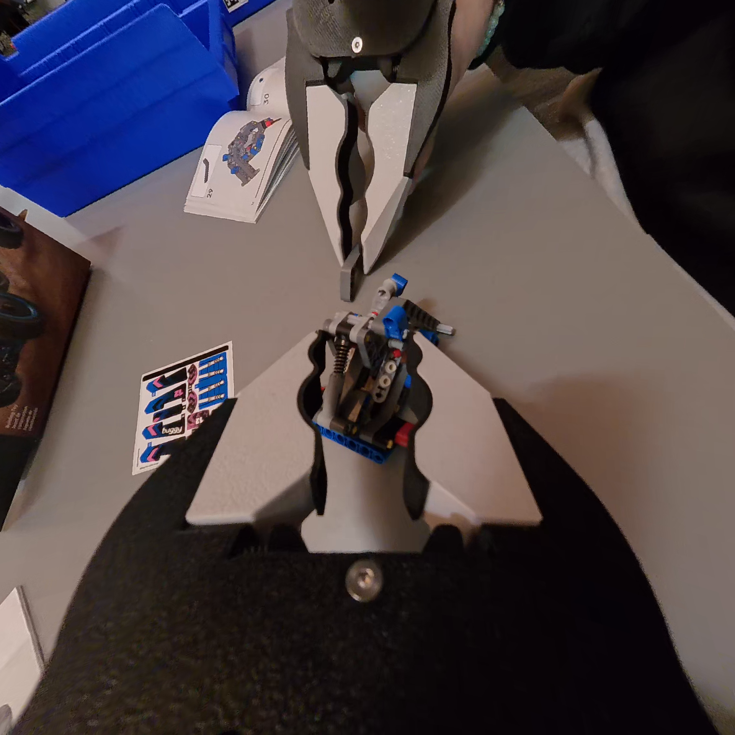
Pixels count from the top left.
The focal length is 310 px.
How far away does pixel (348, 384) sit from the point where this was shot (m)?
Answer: 0.151m
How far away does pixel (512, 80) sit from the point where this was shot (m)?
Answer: 0.256m
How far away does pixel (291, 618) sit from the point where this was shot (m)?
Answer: 0.046m
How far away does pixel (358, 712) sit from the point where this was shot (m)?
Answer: 0.038m
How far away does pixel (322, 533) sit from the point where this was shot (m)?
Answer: 0.167m
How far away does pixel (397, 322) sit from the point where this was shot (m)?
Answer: 0.139m
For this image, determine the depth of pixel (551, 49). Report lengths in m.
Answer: 0.210m
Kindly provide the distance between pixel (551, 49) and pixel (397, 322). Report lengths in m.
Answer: 0.236m
